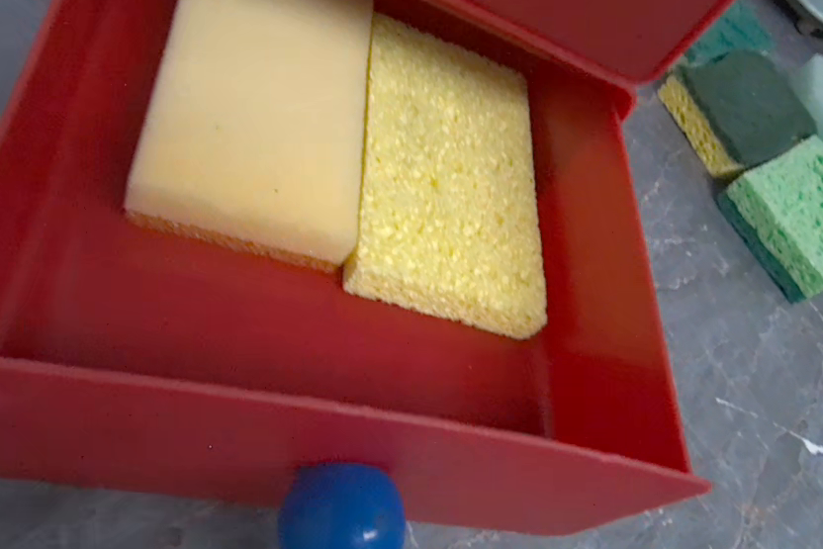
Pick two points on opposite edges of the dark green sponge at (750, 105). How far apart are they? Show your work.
True size: about 6.8 cm
Opposite edges: (720, 58), (781, 154)
Size in pixels = sqrt((781 - 720)^2 + (154 - 58)^2) = 114 px
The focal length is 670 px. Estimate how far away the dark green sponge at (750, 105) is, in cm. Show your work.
Depth = focal length * true size / size in pixels = 670 * 6.8 / 114 = 40.0 cm
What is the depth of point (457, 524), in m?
0.21
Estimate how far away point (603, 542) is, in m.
0.23
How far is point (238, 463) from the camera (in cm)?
15.6
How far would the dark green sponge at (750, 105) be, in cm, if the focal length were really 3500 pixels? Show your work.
Depth = focal length * true size / size in pixels = 3500 * 6.8 / 114 = 208.8 cm
